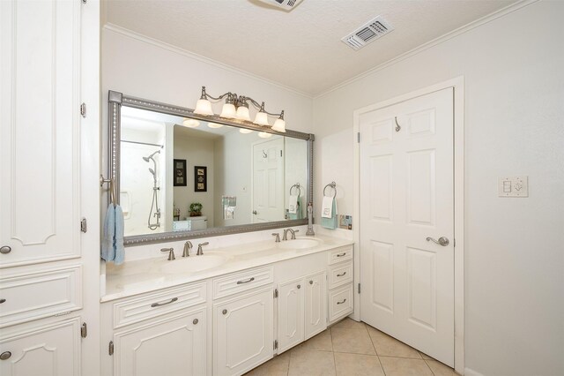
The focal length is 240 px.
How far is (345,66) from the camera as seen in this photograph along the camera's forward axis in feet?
7.30

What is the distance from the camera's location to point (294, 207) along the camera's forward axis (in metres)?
2.71

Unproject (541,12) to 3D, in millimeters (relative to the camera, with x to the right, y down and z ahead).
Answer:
(1551, -1045, 1414)

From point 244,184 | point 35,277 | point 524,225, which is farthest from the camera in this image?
point 244,184

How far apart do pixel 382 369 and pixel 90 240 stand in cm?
213

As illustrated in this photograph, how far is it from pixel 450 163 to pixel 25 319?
2.58 m

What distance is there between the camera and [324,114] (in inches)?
110

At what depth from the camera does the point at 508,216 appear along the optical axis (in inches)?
60.2

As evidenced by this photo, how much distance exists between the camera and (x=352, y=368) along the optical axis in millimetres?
1811

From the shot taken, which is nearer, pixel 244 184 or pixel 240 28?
pixel 240 28

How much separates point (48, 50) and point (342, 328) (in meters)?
2.86

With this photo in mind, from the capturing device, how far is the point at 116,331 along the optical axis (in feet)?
3.97

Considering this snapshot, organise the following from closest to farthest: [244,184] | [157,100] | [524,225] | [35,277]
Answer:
1. [35,277]
2. [524,225]
3. [157,100]
4. [244,184]

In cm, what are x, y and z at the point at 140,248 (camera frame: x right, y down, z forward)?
(-103, 44, 173)

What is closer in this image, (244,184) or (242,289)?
(242,289)

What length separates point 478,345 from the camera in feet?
5.42

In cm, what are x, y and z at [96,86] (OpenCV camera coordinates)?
(-90, -49, 115)

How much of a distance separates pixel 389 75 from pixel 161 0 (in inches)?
73.6

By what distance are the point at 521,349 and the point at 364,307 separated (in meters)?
1.15

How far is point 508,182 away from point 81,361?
2.58 meters

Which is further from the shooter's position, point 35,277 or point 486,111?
point 486,111

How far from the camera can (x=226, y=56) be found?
205cm

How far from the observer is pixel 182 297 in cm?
139
